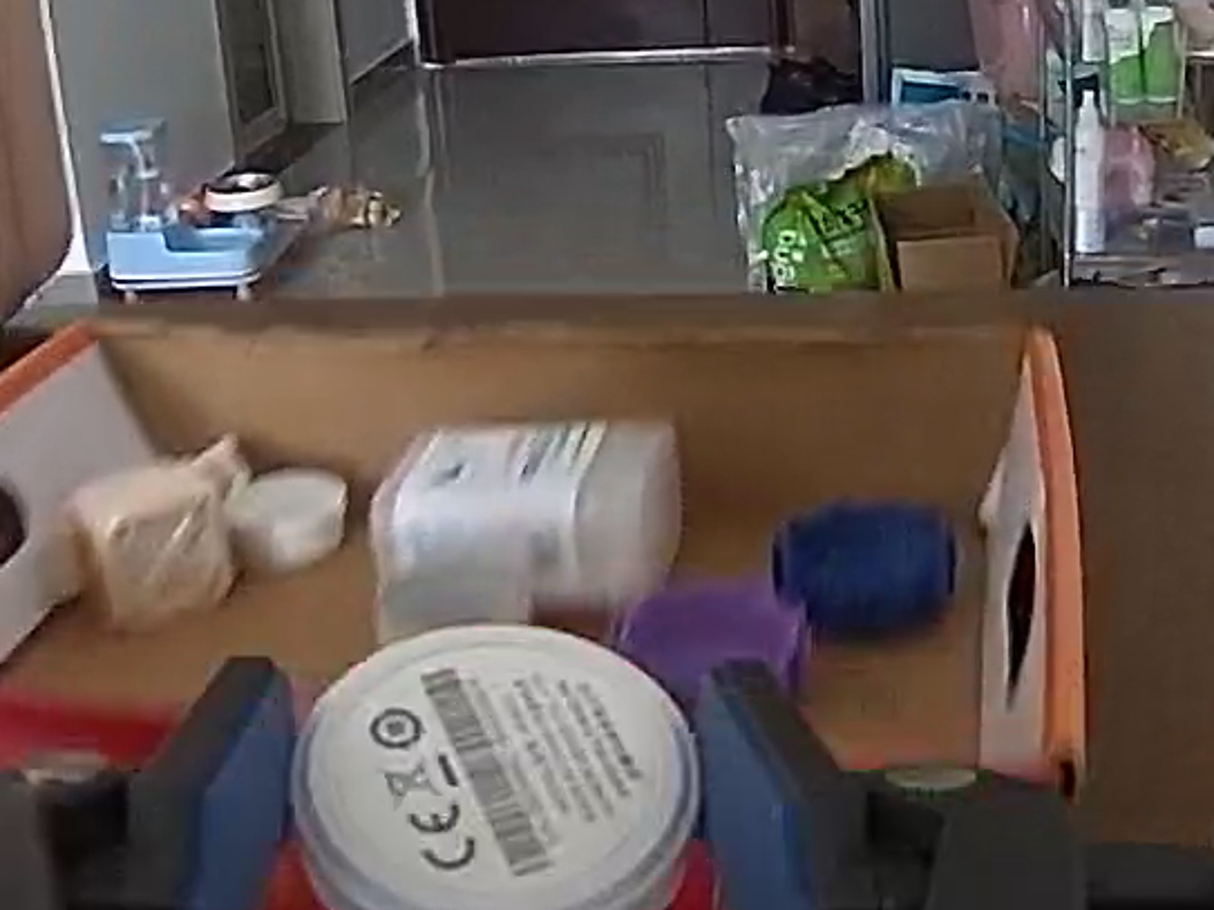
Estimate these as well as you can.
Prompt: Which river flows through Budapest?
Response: The Danube flows through Budapest.

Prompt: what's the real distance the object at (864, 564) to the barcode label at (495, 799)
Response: Around 34.3 centimeters

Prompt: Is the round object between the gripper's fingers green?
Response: No, it's white.

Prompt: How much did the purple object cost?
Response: I can't tell its price from the photo.

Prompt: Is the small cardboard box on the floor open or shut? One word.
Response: Open

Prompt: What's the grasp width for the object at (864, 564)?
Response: Around 5.3 centimeters

